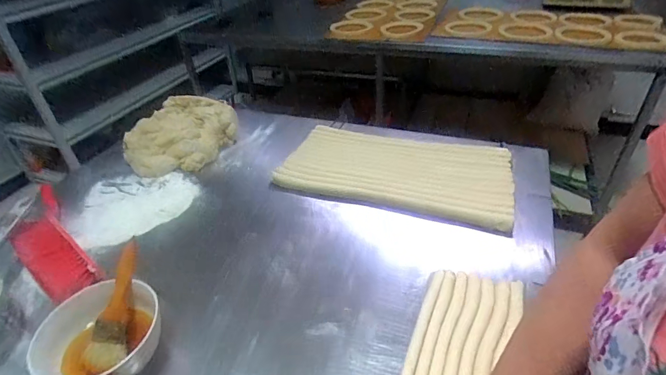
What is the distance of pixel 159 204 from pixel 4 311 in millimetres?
311

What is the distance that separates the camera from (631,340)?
0.212 meters

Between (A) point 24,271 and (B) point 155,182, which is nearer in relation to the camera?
(A) point 24,271

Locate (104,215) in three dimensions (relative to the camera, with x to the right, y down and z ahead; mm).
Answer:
(-462, 57, 787)

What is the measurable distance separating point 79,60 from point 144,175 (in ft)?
3.348

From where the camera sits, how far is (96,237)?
73.9 centimetres

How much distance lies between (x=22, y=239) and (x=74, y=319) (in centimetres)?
27.3

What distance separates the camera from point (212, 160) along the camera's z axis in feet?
3.048

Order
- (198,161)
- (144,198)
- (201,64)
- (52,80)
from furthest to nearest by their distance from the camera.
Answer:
(201,64), (52,80), (198,161), (144,198)

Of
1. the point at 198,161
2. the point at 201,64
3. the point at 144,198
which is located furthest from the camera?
the point at 201,64

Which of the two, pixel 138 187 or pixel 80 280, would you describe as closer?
pixel 80 280

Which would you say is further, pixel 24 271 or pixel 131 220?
pixel 131 220

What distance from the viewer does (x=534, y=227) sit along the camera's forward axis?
670 mm

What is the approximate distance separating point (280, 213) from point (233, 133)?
13.22 inches

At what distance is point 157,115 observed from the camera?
0.959m

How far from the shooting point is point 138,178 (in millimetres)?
893

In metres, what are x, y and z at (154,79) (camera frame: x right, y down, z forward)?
(-0.817, -0.492, 1.777)

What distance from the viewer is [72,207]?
2.664 ft

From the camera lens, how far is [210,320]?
606 millimetres

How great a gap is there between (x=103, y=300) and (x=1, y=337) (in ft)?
0.516

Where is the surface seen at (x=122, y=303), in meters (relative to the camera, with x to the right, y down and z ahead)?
(-0.290, 0.160, 0.536)

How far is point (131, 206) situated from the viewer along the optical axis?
0.813m

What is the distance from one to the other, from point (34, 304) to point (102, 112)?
153.9 centimetres
